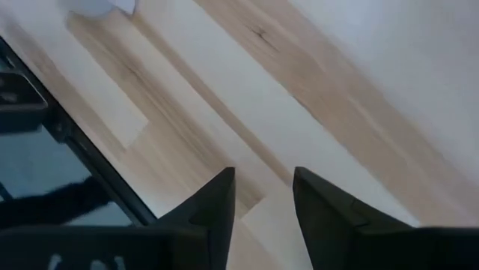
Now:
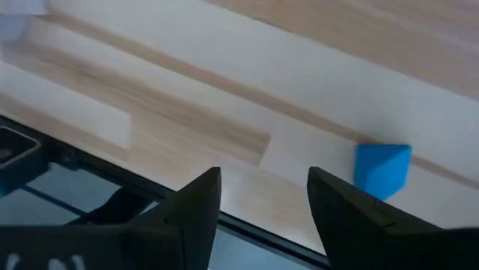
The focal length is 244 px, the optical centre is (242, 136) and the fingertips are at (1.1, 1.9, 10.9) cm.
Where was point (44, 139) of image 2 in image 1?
[52, 103]
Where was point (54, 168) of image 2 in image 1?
[42, 131]
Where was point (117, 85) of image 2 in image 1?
[154, 93]
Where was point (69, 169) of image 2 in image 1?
[54, 139]
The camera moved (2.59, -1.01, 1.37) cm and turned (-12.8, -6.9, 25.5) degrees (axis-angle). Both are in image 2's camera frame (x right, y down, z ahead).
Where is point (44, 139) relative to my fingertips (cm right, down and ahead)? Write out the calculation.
Match in image 1: (52, 103)
Lens distortion: small
With the camera's turn undone = (52, 103) rotated by (12.8, 6.9, -25.5) degrees = (85, 127)
Shift in x = 85 - 44 = 41 px
Pixels from centre = 85 - 242 = -157 px
Depth = (focal length * move right - pixels from centre * move ahead) / shift = (244 * 2.59 - (-157) * 1.37) / 41 = (631.96 - (-215.09)) / 41 = 847.05 / 41 = 20.7 cm
Right of the camera ~ -17.1 cm
Down from the camera ~ 0.3 cm
From the fingertips = (right, down, depth) - fingertips = (-17.1, 0.3, 20.7) - (1.1, 1.9, 10.9) = (-18.2, -1.6, 9.8) cm
Between the fingers? no
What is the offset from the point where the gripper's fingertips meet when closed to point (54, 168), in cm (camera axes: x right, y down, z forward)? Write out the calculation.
Match in image 1: (42, 131)
Lens distortion: small
With the camera's turn undone = (42, 131) rotated by (12.8, 6.9, -25.5) degrees = (92, 154)
Shift in x = 92 - 54 = 38 px
Pixels from centre = 92 - 242 = -150 px
Depth = (focal length * move right - pixels from centre * move ahead) / shift = (244 * 2.59 - (-150) * 1.37) / 38 = (631.96 - (-205.5)) / 38 = 837.46 / 38 = 22.0 cm
Right of the camera ~ -17.2 cm
Down from the camera ~ 2.9 cm
From the fingertips = (right, down, depth) - fingertips = (-17.2, 2.9, 22.0) - (1.1, 1.9, 10.9) = (-18.3, 1.0, 11.1) cm
Between the fingers? no
